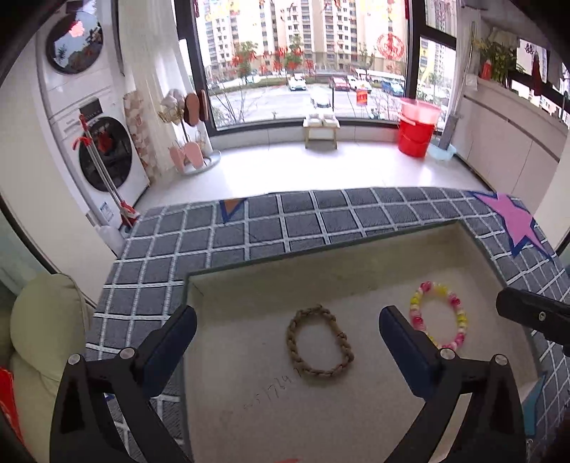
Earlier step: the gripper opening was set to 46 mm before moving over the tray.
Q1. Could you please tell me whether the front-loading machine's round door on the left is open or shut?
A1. Shut

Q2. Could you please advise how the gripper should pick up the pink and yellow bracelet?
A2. Pinch it gently, without stretching it

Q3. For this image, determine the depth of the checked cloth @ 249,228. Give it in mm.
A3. 252mm

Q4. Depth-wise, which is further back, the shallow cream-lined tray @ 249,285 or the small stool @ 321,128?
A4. The small stool

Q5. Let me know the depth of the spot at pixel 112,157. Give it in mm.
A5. 991mm

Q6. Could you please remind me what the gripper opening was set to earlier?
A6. The gripper opening was set to 46 mm.

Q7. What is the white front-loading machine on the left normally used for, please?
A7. Washing or drying clothes

